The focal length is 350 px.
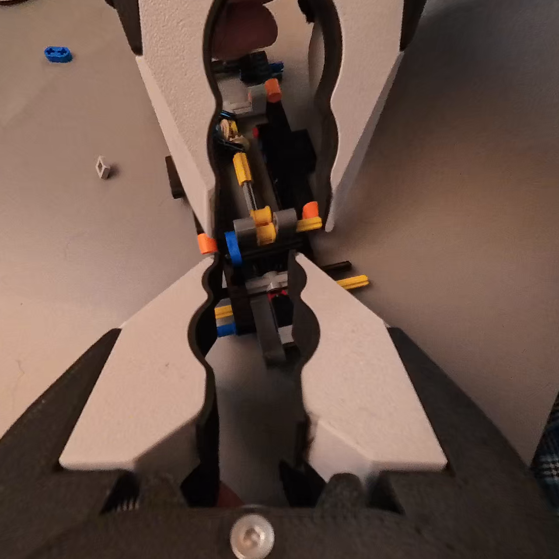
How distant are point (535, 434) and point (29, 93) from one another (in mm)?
302

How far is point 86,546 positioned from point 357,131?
0.13 meters

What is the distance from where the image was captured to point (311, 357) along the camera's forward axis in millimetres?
93

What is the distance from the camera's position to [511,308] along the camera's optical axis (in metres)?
0.16

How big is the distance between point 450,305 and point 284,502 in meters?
0.11

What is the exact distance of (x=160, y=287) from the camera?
6.35 inches

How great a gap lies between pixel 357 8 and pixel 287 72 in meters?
0.10

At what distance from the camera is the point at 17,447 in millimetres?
60

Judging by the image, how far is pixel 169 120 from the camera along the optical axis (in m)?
0.12

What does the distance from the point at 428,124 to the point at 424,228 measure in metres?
0.06

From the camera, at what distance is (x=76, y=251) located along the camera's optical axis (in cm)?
16.7

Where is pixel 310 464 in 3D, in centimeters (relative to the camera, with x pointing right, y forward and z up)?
(0.6, 7.3, -3.9)

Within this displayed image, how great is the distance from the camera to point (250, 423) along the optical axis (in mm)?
142

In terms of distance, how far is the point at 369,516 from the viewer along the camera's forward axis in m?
0.05

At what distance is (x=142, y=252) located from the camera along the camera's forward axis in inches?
6.58

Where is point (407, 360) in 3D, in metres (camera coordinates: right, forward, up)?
(0.030, 0.085, -0.019)

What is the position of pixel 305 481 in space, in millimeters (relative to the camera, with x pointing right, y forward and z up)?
(10, 135, -79)

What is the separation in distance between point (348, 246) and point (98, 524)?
143 millimetres
